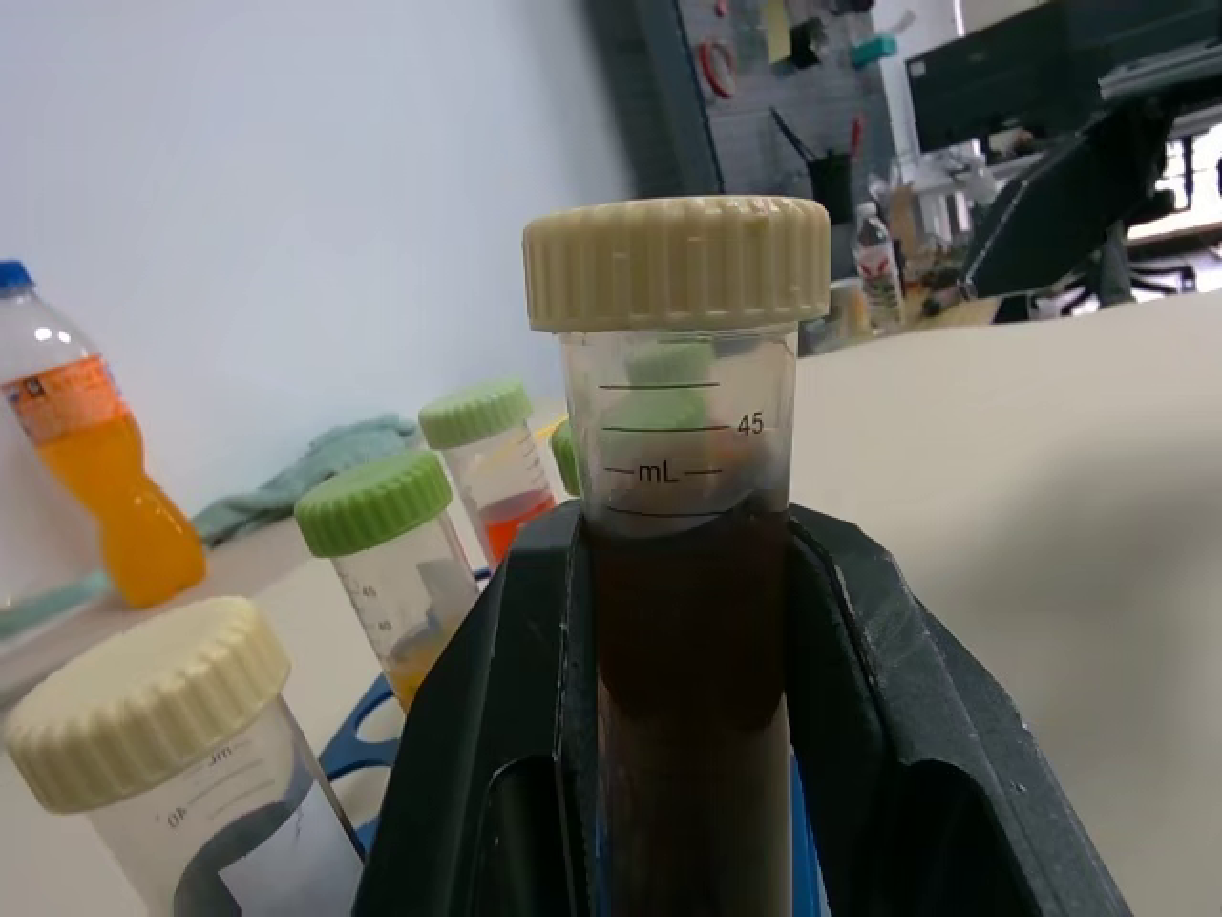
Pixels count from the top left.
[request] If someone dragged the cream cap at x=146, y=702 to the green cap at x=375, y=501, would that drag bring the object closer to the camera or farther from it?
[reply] Farther
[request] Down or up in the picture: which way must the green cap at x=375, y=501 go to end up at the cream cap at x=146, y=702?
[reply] Down
